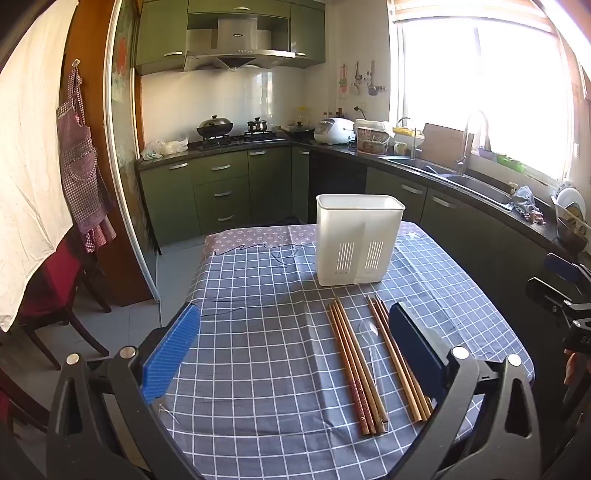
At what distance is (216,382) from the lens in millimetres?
247

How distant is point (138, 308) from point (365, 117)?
2286 millimetres

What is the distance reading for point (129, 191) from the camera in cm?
109.3

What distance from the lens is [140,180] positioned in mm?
1461

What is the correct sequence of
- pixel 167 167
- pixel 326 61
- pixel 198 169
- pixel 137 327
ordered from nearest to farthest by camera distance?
pixel 137 327
pixel 167 167
pixel 198 169
pixel 326 61

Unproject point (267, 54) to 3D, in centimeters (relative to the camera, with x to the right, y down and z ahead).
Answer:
(-21.3, -157.0, 141.0)

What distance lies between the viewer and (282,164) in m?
1.895

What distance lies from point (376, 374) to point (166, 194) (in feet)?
5.773

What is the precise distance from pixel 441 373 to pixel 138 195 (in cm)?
178.3

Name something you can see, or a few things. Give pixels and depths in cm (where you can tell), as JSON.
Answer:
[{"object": "white slotted utensil holder", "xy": [357, 243], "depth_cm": 36.7}, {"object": "table", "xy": [258, 280], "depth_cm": 43.2}, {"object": "red chair", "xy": [55, 288]}, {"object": "clear plastic spoon", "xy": [373, 354]}]

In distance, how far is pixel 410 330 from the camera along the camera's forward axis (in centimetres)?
8.3

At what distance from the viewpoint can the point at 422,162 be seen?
4.025ft

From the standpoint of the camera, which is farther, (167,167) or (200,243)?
(200,243)

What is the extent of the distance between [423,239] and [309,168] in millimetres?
1297

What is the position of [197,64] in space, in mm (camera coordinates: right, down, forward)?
(-819, -1523, 1371)

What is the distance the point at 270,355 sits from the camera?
0.291m

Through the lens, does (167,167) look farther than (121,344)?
Yes

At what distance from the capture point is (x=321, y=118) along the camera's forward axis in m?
2.050
